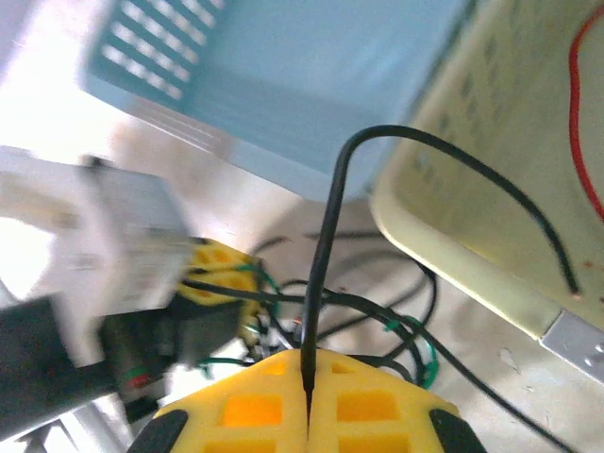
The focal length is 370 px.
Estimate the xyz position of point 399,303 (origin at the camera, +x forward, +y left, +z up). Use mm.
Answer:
(198, -52, -39)

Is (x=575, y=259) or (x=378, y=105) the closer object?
(x=575, y=259)

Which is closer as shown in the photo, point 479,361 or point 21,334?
point 21,334

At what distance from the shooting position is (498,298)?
0.10 meters

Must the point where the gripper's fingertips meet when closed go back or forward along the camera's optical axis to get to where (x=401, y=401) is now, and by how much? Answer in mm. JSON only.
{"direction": "back", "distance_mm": 27}

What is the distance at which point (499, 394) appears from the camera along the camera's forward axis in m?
0.17

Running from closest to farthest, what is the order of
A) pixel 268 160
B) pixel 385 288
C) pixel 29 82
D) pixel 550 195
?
pixel 268 160, pixel 550 195, pixel 385 288, pixel 29 82

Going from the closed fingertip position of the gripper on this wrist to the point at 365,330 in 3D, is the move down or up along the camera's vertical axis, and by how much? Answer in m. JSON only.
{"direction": "down", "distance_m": 0.020}

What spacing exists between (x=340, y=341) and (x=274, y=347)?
42mm

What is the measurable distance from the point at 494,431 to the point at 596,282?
8.1 cm

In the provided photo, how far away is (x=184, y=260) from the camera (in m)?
0.14

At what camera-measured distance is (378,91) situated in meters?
0.22

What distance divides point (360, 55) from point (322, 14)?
0.05 meters

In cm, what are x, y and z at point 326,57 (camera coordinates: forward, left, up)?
(24.2, -1.6, 11.4)

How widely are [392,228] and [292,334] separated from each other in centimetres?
12.1

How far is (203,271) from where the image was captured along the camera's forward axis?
20.0cm

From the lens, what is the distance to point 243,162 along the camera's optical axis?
155mm

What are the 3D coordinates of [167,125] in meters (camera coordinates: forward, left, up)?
(0.180, 0.065, 0.051)

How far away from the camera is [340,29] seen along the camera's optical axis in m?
0.24

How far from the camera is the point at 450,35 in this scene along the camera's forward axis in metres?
0.13

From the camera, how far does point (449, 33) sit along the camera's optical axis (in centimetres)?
12.6

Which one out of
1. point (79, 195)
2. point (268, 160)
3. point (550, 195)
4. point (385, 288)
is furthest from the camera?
point (385, 288)

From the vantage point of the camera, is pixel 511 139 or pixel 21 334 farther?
pixel 511 139

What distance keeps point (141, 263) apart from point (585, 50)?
21.7cm

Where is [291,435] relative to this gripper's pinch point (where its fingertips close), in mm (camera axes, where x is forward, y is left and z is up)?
(-36, 2, 4)

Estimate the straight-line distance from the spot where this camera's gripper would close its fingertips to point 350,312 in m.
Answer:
0.12

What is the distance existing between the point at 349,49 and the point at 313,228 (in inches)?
4.58
